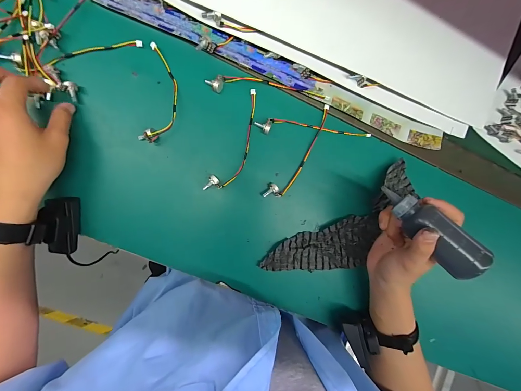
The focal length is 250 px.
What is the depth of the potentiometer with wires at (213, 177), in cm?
36.3
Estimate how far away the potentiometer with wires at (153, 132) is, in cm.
34.5
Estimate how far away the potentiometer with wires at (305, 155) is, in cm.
37.6
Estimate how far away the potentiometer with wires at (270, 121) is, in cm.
37.6
